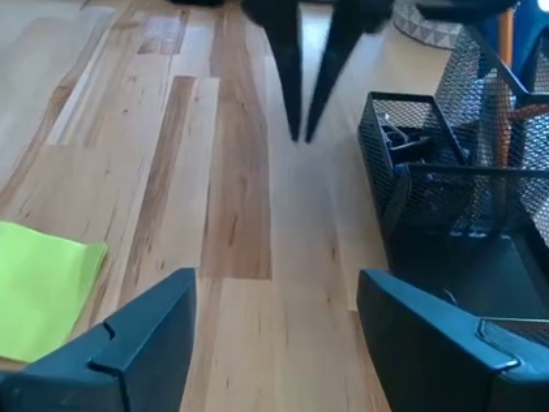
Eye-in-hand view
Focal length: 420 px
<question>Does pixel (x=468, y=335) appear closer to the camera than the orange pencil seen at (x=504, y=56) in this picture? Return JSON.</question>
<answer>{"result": true}</answer>
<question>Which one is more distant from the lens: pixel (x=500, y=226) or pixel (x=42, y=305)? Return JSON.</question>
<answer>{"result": "pixel (x=500, y=226)"}</answer>
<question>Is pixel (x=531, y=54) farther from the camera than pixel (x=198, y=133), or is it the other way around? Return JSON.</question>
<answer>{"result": "pixel (x=198, y=133)"}</answer>
